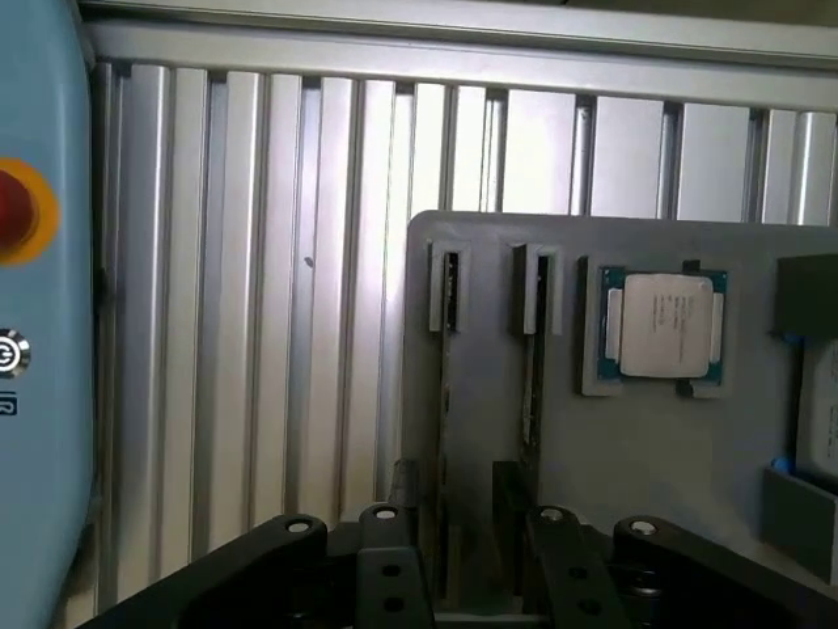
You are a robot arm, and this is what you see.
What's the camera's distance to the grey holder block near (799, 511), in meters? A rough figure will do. Approx. 0.21 meters.
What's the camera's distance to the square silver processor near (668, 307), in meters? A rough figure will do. Approx. 0.21 meters.
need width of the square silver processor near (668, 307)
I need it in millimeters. Approx. 40 millimeters.
